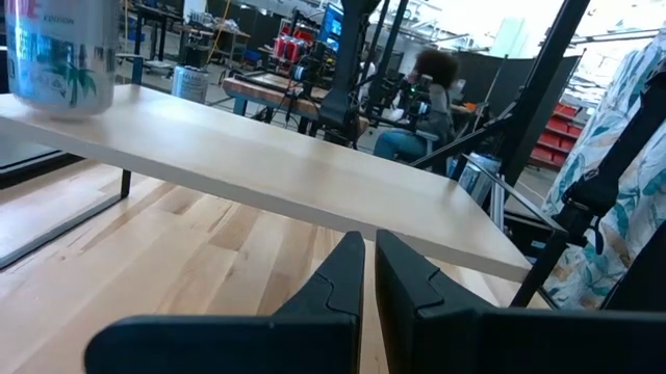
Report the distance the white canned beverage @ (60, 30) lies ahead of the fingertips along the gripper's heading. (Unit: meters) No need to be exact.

~0.14 m

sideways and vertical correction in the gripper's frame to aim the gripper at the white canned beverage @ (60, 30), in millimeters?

left 185 mm, up 78 mm

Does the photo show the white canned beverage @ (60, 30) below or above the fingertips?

above

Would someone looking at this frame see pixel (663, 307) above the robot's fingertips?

no

